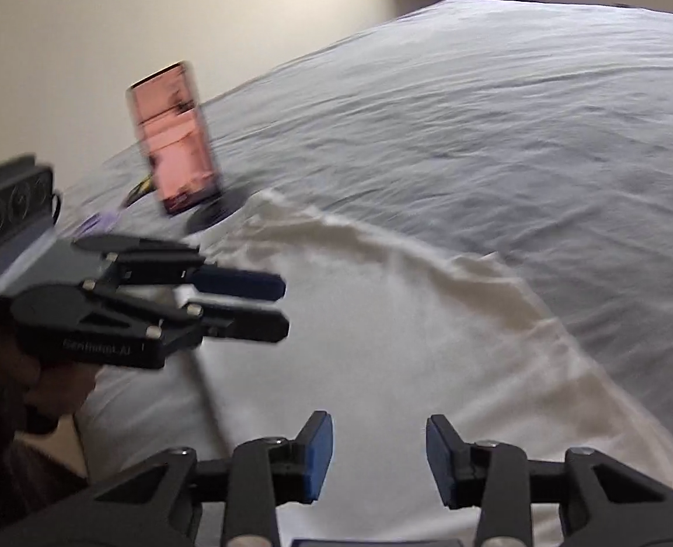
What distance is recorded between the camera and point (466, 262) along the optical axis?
27.5 cm

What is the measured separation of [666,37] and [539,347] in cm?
93.9

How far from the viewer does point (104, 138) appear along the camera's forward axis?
60.50 inches

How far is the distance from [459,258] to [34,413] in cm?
30.4

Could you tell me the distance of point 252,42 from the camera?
1.76 meters

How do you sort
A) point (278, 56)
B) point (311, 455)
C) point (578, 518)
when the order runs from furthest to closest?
point (278, 56), point (311, 455), point (578, 518)

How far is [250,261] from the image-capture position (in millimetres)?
361

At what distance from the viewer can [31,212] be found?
20.4 centimetres

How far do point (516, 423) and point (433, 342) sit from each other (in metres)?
0.07

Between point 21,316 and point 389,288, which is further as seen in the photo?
point 389,288

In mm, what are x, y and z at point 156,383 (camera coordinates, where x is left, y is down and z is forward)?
(134, 78, 294)

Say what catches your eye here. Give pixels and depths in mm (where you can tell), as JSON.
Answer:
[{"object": "garment", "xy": [432, 339], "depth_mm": 237}, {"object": "stand", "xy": [217, 212]}]

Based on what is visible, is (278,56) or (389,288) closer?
(389,288)

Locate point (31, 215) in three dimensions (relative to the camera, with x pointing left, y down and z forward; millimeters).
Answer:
(177, -38, 205)

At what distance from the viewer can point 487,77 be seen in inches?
23.53

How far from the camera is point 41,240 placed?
0.22 metres

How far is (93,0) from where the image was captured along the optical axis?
4.252 ft

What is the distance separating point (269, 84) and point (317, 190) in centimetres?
75.5
